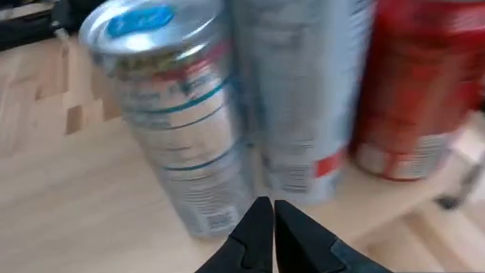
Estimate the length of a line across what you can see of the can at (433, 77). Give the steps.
Actual size ≈ 5.5 cm
Edge pixels: (367, 64), (483, 87)
Size in pixels = sqrt((483 - 367)^2 + (87 - 64)^2) = 118 px
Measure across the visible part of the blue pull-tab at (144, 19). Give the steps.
Actual size ≈ 2.4 cm
Edge pixels: (107, 27), (173, 13)
Size in pixels = sqrt((173 - 107)^2 + (27 - 13)^2) = 67 px
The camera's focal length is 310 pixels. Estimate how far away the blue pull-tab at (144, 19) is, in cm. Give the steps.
Distance = focal length * actual size / size in pixels = 310 * 2.4 / 67 = 11.1 cm
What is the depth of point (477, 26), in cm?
12.6
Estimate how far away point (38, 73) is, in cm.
44.9
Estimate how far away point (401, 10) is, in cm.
13.6
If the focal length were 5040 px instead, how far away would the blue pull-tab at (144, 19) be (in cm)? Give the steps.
Distance = focal length * actual size / size in pixels = 5040 * 2.4 / 67 = 180.5 cm
